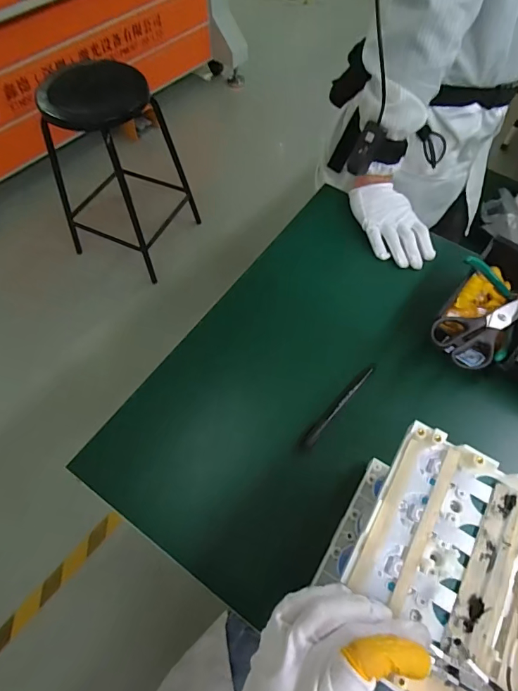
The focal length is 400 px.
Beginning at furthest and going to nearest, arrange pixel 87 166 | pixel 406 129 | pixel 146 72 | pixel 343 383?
pixel 146 72, pixel 87 166, pixel 406 129, pixel 343 383

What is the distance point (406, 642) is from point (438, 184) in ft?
2.60

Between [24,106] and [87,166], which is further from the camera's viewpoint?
[24,106]

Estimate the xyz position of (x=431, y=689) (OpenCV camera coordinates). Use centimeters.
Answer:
(11.0, 22.0, 25.5)

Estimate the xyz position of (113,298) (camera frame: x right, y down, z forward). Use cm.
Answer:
(-56.7, -18.5, 155.4)

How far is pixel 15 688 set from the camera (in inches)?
39.47

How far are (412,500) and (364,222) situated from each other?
456 millimetres

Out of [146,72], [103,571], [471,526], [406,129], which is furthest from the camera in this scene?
[146,72]

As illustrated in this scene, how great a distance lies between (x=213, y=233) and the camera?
6.210ft

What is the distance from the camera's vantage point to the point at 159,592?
3.557ft

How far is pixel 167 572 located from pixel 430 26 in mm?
1279

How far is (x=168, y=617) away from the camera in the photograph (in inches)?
42.37

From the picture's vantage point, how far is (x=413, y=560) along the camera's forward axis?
0.29 m

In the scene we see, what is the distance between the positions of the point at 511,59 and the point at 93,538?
143.8cm

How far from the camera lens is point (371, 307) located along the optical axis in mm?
587

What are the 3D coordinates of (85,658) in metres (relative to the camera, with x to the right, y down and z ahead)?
(-0.451, 0.814, 1.034)

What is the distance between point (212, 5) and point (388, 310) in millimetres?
2348

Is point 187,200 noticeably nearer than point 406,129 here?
No

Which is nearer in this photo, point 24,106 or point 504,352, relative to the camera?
point 504,352

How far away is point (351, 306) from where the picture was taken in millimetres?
588

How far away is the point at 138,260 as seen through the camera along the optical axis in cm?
151.8

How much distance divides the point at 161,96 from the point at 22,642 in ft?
7.68

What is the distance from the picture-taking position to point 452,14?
50.4 cm
